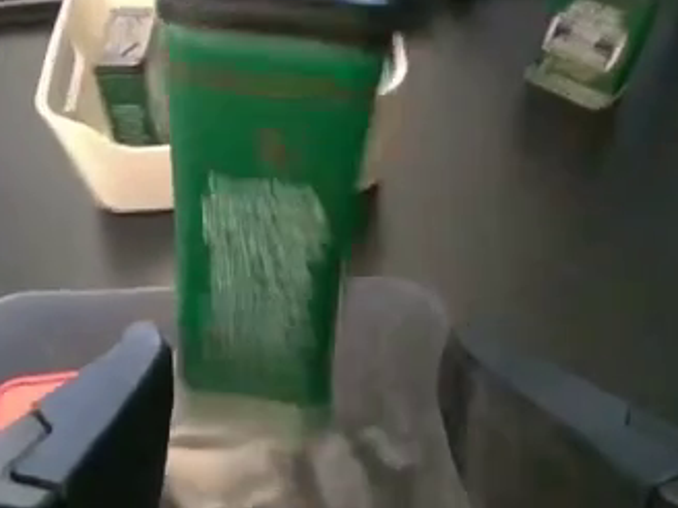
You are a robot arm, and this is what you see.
Could you estimate how far pixel [147, 381] is from the camera? (Unit: inches)
Answer:
about 3.2 in
the camera and the green label at [267, 174] more than 2 in apart?
Answer:
yes
For this image, determine the depth of pixel [133, 178]. (Unit: inches)
Answer:
about 14.7 in
In this photo, does pixel [54, 358] lie less than 20 in from the point the shot was taken from?
Answer:
yes
Pixel [488, 451] — depth? (Unit: inches)
Answer:
about 3.6 in
